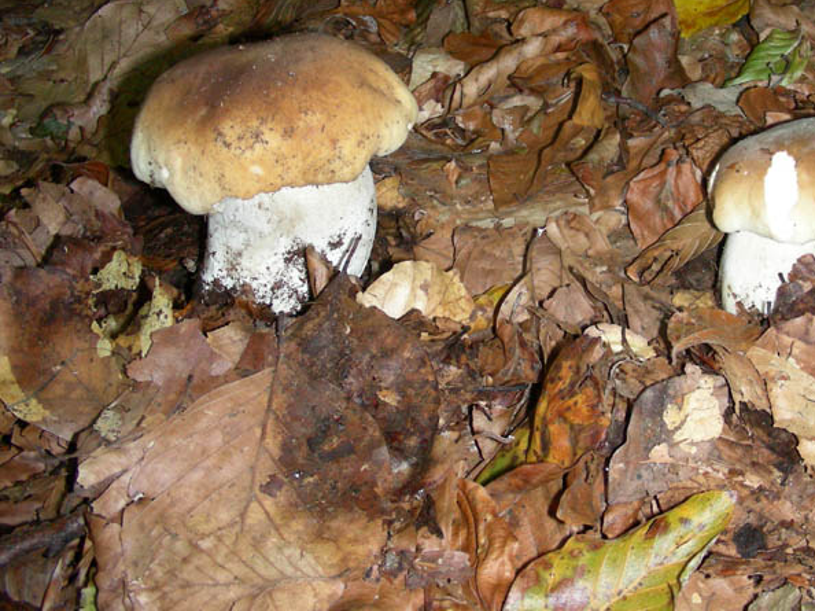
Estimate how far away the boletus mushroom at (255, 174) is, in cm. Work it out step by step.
Opposite edges: (132, 125), (414, 125)
True span ≈ 12.2 cm
Span in pixels = 414 - 132 = 282 px
Focal length ≈ 1200 px
Depth = focal length * true span / span in pixels = 1200 * 12.2 / 282 = 51.9 cm
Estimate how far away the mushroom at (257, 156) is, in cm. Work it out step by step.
Opposite edges: (132, 127), (413, 125)
True span ≈ 12.2 cm
Span in pixels = sqrt((413 - 132)^2 + (127 - 125)^2) = 281 px
Depth = focal length * true span / span in pixels = 1200 * 12.2 / 281 = 52.1 cm
